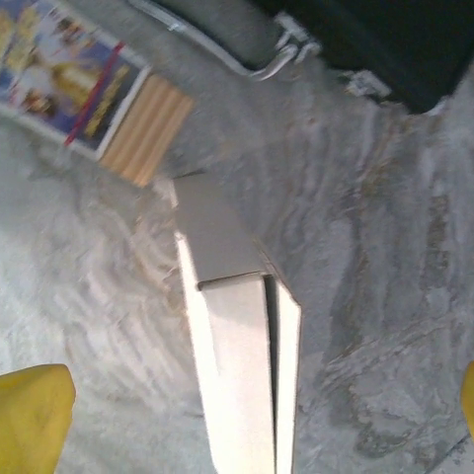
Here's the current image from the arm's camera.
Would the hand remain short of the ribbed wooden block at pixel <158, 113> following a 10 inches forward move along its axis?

No

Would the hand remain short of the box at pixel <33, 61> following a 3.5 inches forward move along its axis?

Yes

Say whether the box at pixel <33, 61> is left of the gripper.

Yes

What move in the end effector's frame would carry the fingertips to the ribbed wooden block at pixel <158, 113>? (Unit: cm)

6.1 centimeters left, 4.0 centimeters up, 16.3 centimeters forward

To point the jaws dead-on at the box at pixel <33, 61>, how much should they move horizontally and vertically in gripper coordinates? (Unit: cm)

11.2 centimeters left, 6.9 centimeters up

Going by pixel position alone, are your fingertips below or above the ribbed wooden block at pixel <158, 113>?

Below

